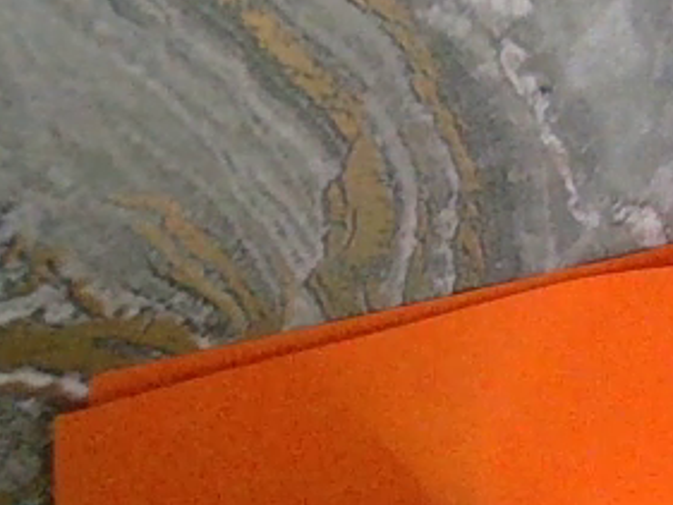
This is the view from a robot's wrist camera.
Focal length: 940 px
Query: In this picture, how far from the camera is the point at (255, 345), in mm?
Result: 69
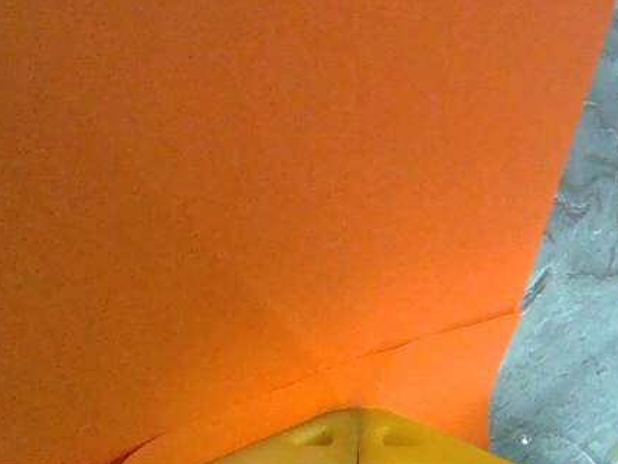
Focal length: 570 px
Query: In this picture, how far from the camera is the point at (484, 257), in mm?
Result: 105
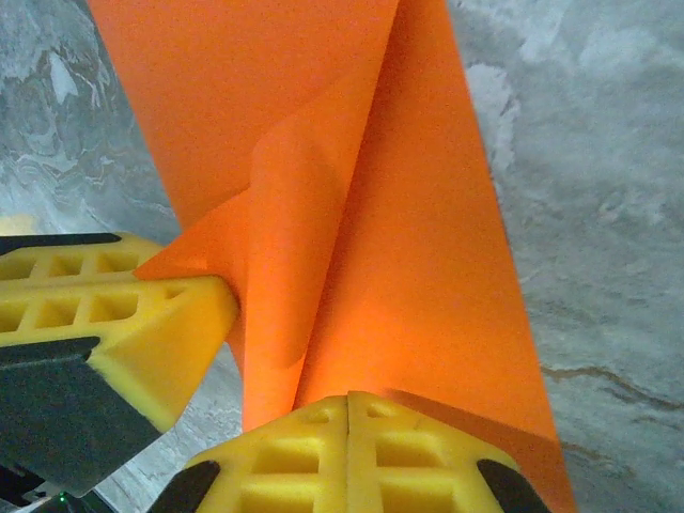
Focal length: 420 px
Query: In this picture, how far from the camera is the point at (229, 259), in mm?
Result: 115
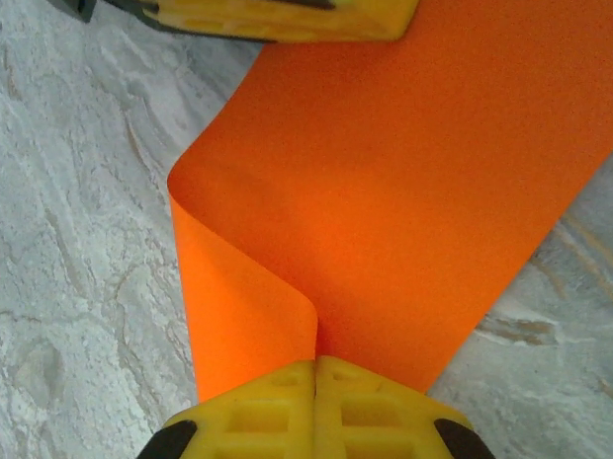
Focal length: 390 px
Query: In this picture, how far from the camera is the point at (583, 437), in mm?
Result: 82
